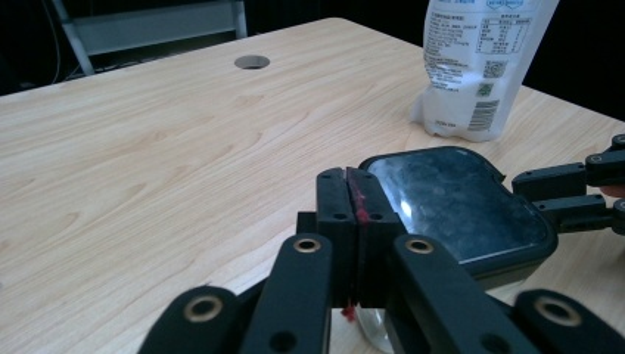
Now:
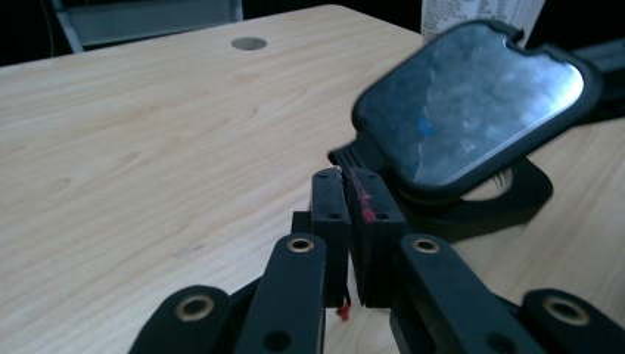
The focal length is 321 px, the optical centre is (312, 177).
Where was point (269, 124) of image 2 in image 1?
[272, 150]
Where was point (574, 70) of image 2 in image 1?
moved
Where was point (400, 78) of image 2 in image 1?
moved
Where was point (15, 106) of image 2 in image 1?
[25, 136]
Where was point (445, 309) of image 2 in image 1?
on the gripper
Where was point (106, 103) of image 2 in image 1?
[113, 131]
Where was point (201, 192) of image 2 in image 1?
[207, 225]
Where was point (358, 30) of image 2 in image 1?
[361, 44]
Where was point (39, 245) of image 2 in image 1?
[49, 285]
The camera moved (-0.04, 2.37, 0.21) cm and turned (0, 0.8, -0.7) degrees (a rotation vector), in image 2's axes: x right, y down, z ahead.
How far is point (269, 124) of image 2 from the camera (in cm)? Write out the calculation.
Match in image 1: (272, 150)
Lens distortion: small
Corrected for the turn = (272, 150) rotated by (0, -0.8, 0.7) degrees = (268, 149)
Parallax in y = 149 - 124 = 25 px
Pixels from centre = 149 - 177 = -28 px
Depth = (focal length * move down - pixels from centre * move ahead) / parallax = (321 * 2.37 - (-28) * 0.21) / 25 = (760.77 - (-5.88)) / 25 = 766.65 / 25 = 30.7 cm
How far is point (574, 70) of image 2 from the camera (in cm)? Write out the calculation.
Match in image 1: it moved, so can't triangulate
Estimated depth ≈ 11.1 cm
